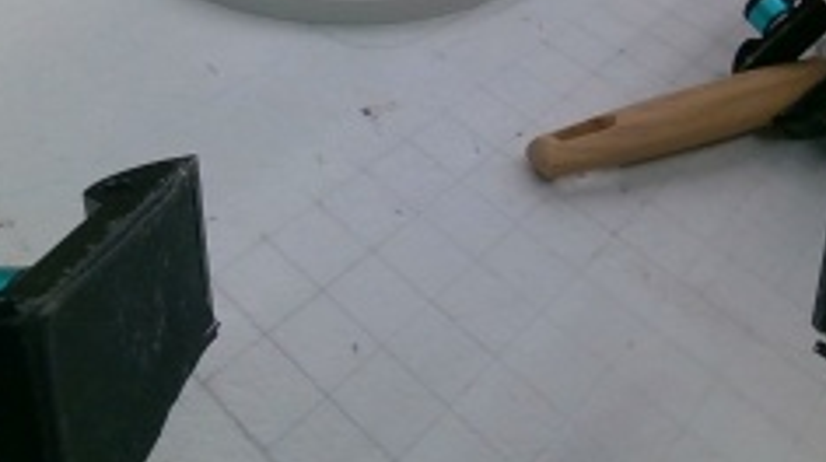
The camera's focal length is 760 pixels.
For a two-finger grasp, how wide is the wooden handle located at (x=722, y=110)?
1.9 cm
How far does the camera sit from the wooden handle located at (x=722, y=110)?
25.6 cm
